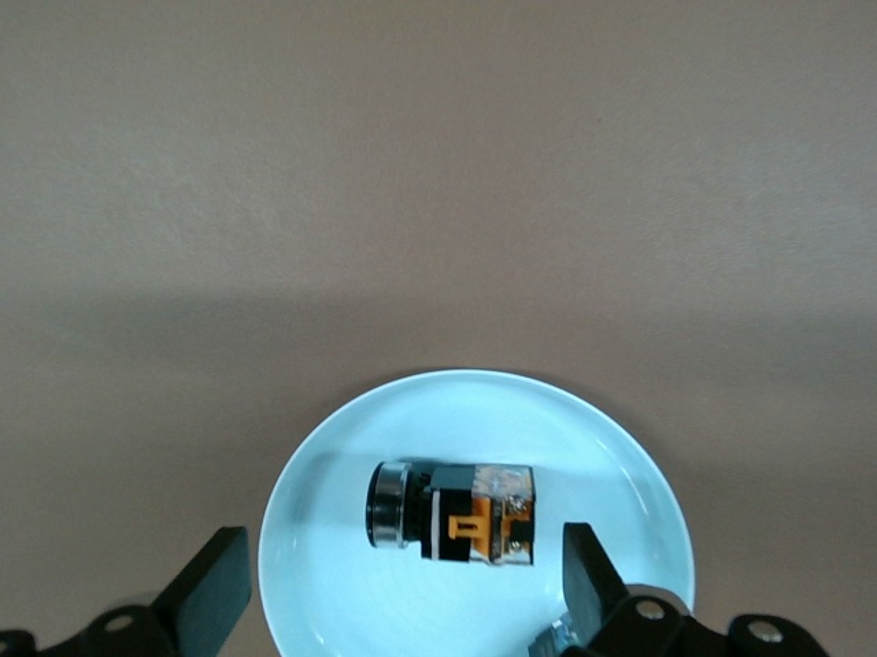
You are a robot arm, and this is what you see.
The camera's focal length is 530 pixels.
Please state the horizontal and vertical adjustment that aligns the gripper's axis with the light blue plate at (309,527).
Left: 51 millimetres and down: 34 millimetres
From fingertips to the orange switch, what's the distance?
Approx. 42 millimetres
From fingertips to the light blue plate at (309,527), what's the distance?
Approx. 98 millimetres
